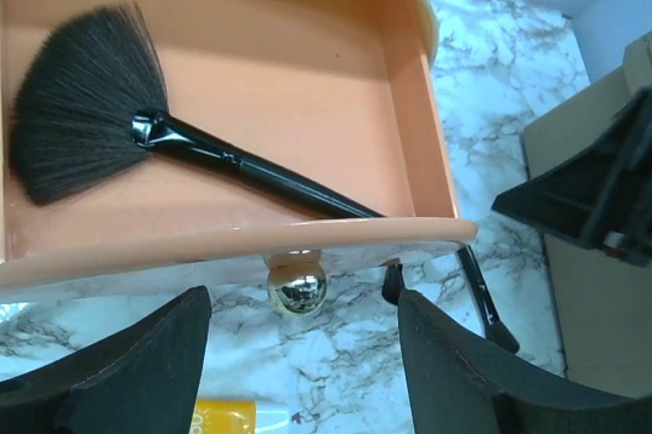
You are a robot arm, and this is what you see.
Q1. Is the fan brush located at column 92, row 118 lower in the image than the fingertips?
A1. no

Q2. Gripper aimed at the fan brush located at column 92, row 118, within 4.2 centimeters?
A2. no

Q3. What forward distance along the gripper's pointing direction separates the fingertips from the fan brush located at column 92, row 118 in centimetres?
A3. 6.6

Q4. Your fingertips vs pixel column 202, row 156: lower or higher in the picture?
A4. lower

